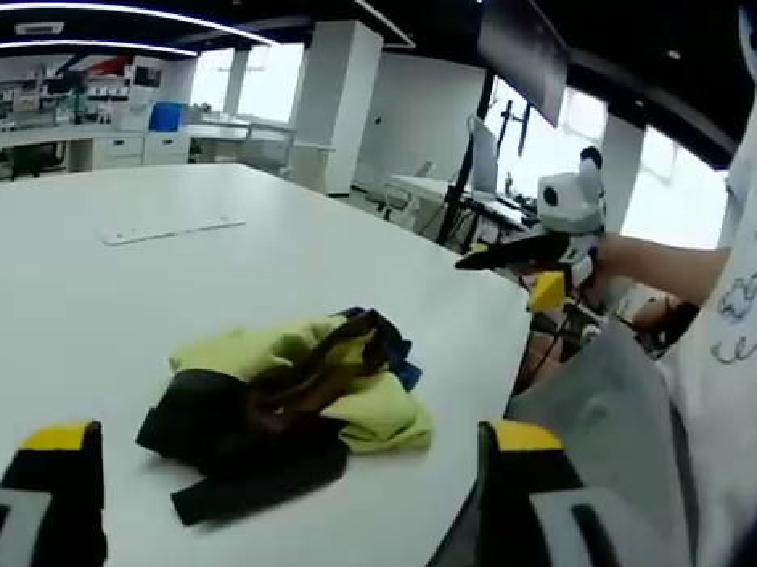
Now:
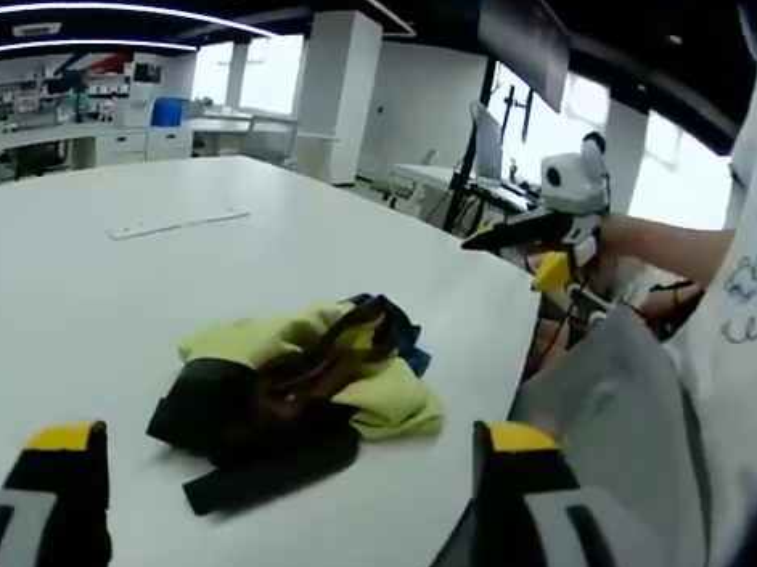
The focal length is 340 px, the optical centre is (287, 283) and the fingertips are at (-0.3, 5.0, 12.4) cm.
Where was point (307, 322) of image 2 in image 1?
[298, 336]
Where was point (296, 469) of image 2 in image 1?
[287, 481]
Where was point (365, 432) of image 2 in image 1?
[354, 446]
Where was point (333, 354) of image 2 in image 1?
[322, 368]
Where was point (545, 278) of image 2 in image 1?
[541, 298]
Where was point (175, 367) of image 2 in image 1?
[165, 377]
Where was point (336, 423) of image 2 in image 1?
[326, 436]
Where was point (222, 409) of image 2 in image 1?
[212, 420]
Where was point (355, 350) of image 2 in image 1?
[346, 365]
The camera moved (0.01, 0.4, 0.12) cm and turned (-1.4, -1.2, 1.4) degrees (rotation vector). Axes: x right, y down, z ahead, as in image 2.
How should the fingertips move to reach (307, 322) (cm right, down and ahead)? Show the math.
Match in image 1: (298, 336)
Lens distortion: small
With the camera's turn undone = (298, 336) rotated by (1.4, 1.2, -1.4) degrees = (306, 327)
Shift in y = 327 - 322 = 5 px, too small to triangulate
Depth ≈ 27.6 cm
Right of the camera = (x - centre x) × depth / focal length = (307 - 287) × 27.6 / 340 = 1.6 cm
Down from the camera = (y - centre y) × depth / focal length = (322 - 283) × 27.6 / 340 = 3.2 cm
Offset = (right, down, depth) - fingertips = (1.6, 3.2, 27.6) - (-0.3, 5.0, 12.4) = (1.9, -1.8, 15.2) cm
Between the fingers? no
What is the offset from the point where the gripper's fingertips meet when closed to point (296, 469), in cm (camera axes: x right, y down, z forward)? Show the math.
Match in image 1: (287, 481)
Lens distortion: too large to triangulate
Depth ≈ 22.1 cm
Right of the camera ≈ 0.7 cm
Down from the camera ≈ 13.6 cm
Offset = (right, down, depth) - fingertips = (0.7, 13.6, 22.1) - (-0.3, 5.0, 12.4) = (1.0, 8.6, 9.7) cm
Between the fingers? no
